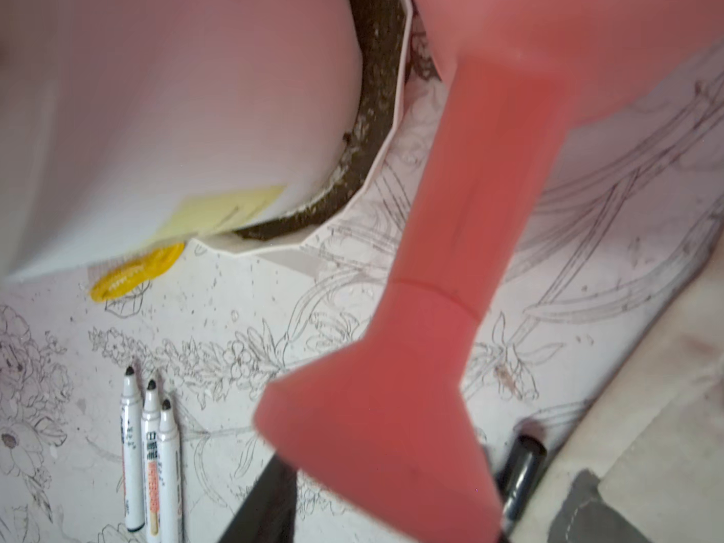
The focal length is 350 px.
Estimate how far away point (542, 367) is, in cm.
15.3
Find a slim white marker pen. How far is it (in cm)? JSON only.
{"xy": [131, 392], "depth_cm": 23.8}
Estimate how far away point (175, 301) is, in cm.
22.1
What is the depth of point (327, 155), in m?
0.15
